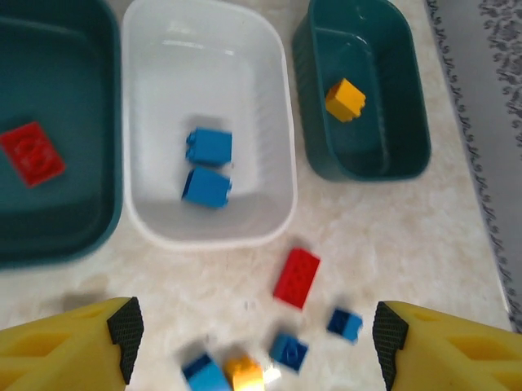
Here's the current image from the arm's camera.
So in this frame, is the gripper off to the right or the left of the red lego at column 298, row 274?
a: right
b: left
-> b: left
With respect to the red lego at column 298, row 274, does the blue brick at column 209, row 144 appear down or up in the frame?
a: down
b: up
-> b: up
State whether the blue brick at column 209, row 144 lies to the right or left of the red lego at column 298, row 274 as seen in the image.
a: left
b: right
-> a: left
